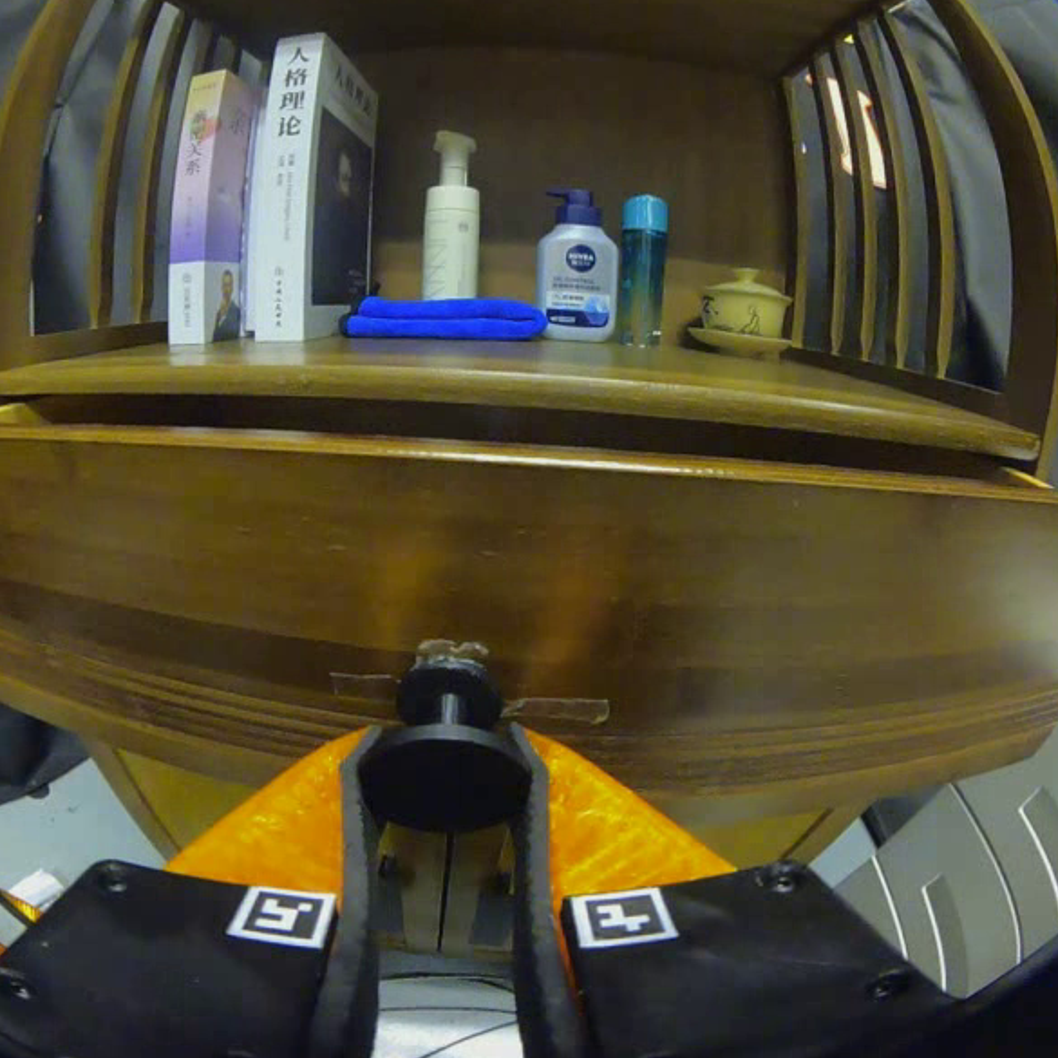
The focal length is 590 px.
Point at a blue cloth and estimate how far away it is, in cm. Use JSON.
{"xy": [433, 321], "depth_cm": 37.7}
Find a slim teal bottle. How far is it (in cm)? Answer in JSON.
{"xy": [641, 212], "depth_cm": 38.9}
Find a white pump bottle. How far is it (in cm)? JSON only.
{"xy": [449, 225], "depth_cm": 41.1}
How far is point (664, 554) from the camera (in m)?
0.134
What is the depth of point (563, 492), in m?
0.131
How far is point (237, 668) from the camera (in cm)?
16.1
